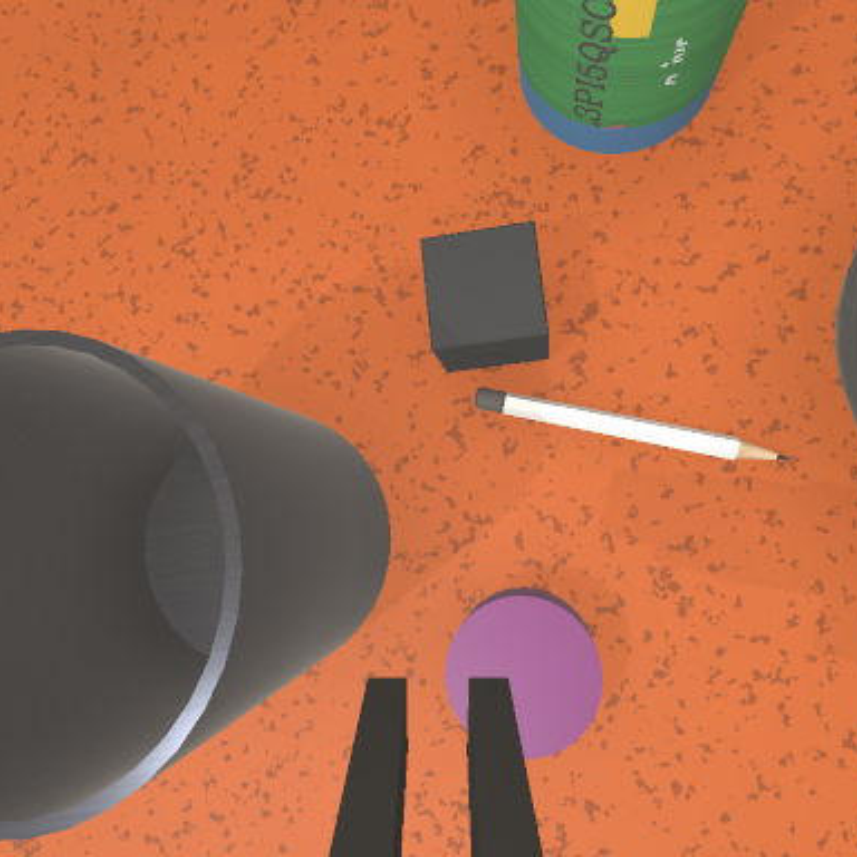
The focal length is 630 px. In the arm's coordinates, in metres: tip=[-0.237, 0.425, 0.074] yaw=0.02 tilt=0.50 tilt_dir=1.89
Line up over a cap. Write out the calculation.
Cap: at (534, 666)
Where the gripper would land: (480, 631)
Error right in the picture: about 0.016 m
Error up in the picture: about -0.009 m
Picture right, in the arm's axes = (cos(yaw), sin(yaw)) = (cos(0.02), sin(0.02)) = (1.000, 0.020)
Picture up, in the arm's axes = (-sin(yaw), cos(yaw)) = (-0.020, 1.000)
Move = error right * picture right + error up * picture up = 0.016 * (1.000, 0.020) + (-0.009) * (-0.020, 1.000) = (0.016, -0.009) m
Target = tip + move = (-0.237, 0.425) + (0.016, -0.009) = (-0.221, 0.416) m
Distance to move = sqrt(0.016^2 + (-0.009)^2) = 0.018 m
Already lined up (within 0.02 m)? 0.018 < 0.02, so yes
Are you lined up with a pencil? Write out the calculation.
Pencil: at (621, 425)
Where the gripper would land: (480, 631)
Error right in the picture: about 0.044 m
Error up in the picture: about 0.062 m
Picture right, in the arm's axes = (cos(yaw), sin(yaw)) = (cos(0.02), sin(0.02)) = (1.000, 0.020)
Picture up, in the arm's axes = (-sin(yaw), cos(yaw)) = (-0.020, 1.000)
Move = error right * picture right + error up * picture up = 0.044 * (1.000, 0.020) + 0.062 * (-0.020, 1.000) = (0.043, 0.063) m
Target = tip + move = (-0.237, 0.425) + (0.043, 0.063) = (-0.194, 0.488) m
Distance to move = sqrt(0.043^2 + 0.063^2) = 0.076 m
Lined up (within 0.02 m)? 0.076 >= 0.02, so no
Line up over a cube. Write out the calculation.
Cube: at (485, 297)
Where the gripper would land: (480, 631)
Error right in the picture: about 0.003 m
Error up in the picture: about 0.097 m
Picture right, in the arm's axes = (cos(yaw), sin(yaw)) = (cos(0.02), sin(0.02)) = (1.000, 0.020)
Picture up, in the arm's axes = (-sin(yaw), cos(yaw)) = (-0.020, 1.000)
Move = error right * picture right + error up * picture up = 0.003 * (1.000, 0.020) + 0.097 * (-0.020, 1.000) = (0.001, 0.097) m
Target = tip + move = (-0.237, 0.425) + (0.001, 0.097) = (-0.236, 0.522) m
Distance to move = sqrt(0.001^2 + 0.097^2) = 0.097 m
Already lined up (within 0.02 m)? 0.097 >= 0.02, so no
